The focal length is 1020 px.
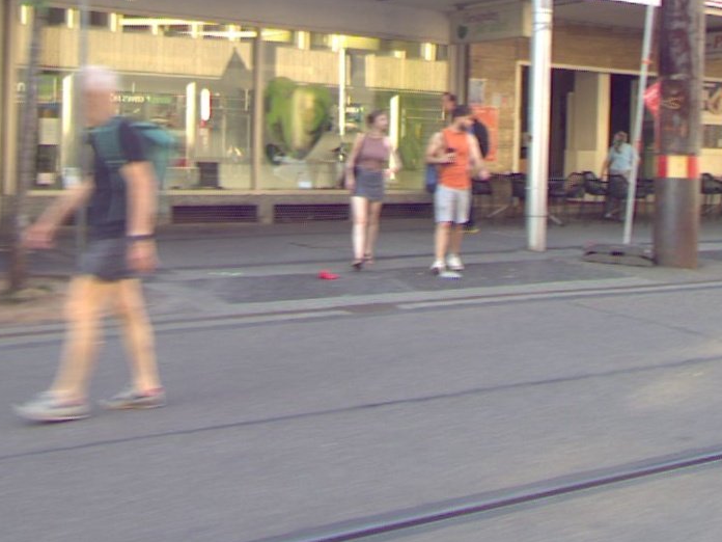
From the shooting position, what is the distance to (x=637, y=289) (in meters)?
10.2

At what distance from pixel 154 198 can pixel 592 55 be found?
14.4 meters

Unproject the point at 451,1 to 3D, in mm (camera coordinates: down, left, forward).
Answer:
(-4015, -1395, 15700)

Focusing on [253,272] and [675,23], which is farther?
[675,23]

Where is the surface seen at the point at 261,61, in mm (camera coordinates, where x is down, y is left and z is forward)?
(-3096, 1536, 15514)

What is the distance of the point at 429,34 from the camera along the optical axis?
1641cm

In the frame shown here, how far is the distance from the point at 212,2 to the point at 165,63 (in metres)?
1.22

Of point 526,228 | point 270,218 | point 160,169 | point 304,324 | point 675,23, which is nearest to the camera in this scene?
point 160,169

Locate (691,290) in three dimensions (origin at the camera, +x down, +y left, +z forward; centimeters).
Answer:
(15, -314, 1031)

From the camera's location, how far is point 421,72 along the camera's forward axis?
1701 cm

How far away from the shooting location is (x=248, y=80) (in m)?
14.4

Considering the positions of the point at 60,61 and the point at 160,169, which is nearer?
the point at 160,169

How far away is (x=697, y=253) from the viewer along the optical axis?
1306 centimetres

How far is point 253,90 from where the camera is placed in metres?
14.6

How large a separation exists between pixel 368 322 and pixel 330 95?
8.97 meters

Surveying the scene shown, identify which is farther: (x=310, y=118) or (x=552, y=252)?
(x=310, y=118)

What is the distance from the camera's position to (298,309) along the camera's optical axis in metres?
8.30

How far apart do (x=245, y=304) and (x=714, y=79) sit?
15.0m

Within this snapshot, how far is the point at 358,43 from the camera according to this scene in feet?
54.4

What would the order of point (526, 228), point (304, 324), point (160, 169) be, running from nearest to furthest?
point (160, 169), point (304, 324), point (526, 228)

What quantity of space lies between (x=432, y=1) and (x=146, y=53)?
4.75 m

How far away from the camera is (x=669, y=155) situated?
12.4 m

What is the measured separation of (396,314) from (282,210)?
709 centimetres
